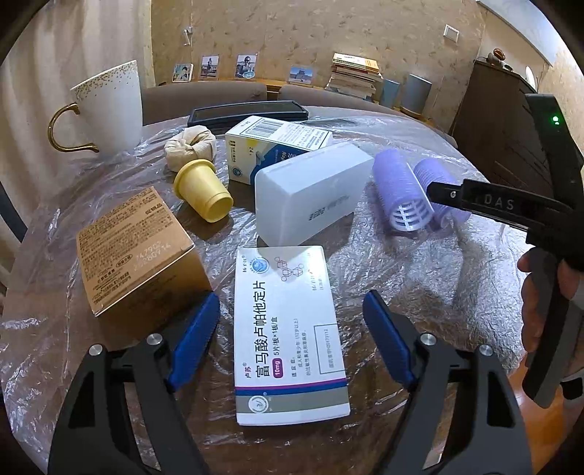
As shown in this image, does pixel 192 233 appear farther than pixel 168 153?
No

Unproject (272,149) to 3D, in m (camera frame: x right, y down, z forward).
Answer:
(-0.012, -0.062, 0.150)

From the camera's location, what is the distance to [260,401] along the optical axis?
73mm

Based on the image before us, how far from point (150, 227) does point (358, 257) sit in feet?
0.416

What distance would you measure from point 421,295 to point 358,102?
1.019 m

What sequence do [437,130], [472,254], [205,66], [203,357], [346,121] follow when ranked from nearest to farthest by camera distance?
[203,357] < [472,254] < [346,121] < [437,130] < [205,66]

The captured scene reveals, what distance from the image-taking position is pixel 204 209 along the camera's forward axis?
0.455 feet

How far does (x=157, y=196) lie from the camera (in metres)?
0.100

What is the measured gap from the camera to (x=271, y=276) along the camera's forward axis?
0.368 feet

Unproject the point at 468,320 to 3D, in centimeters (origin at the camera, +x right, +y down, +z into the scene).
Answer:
(13.4, 6.2, 12.0)

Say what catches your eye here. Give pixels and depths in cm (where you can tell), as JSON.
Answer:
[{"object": "yellow cap", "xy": [203, 190], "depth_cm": 13.9}, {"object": "brown cardboard box", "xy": [135, 249], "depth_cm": 8.1}, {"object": "dark tablet", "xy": [248, 110], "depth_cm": 25.5}, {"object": "crumpled paper wad", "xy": [190, 144], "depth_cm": 18.6}, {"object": "gold handle", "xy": [51, 129]}, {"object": "translucent white plastic box", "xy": [310, 194], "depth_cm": 11.3}]

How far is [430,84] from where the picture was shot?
31.47 inches

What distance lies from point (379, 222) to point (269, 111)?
0.198 m

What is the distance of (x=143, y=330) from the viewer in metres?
0.089

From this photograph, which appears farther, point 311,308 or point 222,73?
point 222,73

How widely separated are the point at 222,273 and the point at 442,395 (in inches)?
4.95

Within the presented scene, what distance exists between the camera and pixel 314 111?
1.009 ft

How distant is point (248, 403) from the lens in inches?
2.85
